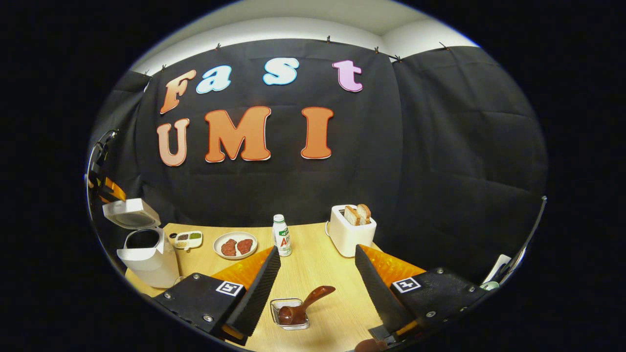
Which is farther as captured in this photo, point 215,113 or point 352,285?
point 215,113

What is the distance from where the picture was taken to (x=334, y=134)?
2.529 feet

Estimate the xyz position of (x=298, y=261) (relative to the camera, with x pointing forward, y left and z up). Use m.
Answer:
(0.488, 0.058, -0.338)

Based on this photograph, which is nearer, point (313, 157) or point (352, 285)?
point (352, 285)

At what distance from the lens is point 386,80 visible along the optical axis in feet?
2.28

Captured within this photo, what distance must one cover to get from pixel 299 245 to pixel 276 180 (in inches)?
14.89

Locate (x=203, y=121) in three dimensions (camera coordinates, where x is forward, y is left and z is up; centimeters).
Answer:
(60.8, 57.7, 34.5)

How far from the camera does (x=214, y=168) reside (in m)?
0.70

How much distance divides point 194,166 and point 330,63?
1001 mm

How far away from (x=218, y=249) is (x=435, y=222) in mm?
1014

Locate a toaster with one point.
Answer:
(350, 231)

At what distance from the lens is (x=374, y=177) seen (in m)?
0.85

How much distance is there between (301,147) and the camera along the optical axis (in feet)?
2.49

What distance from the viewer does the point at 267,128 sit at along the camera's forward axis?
2.291ft

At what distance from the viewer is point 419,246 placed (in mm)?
634

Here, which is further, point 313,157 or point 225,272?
point 313,157

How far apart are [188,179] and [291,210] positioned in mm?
650

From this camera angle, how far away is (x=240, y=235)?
2.072 feet
